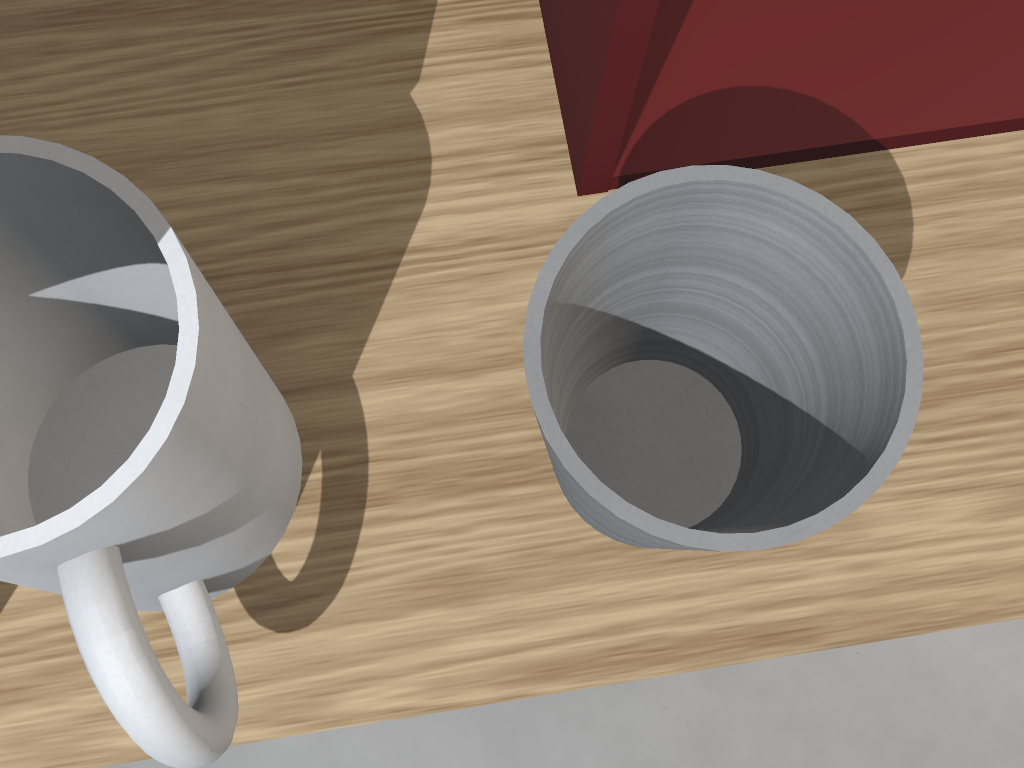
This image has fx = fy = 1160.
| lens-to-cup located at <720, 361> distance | 28 cm. |
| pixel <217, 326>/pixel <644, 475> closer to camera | Pixel <217, 326>. |
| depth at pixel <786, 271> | 23 cm. |
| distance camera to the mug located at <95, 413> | 28 cm. |
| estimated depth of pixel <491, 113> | 31 cm. |
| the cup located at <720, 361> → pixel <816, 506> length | 8 cm. |
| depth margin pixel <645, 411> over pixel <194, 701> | 6 cm. |
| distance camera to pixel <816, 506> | 20 cm. |
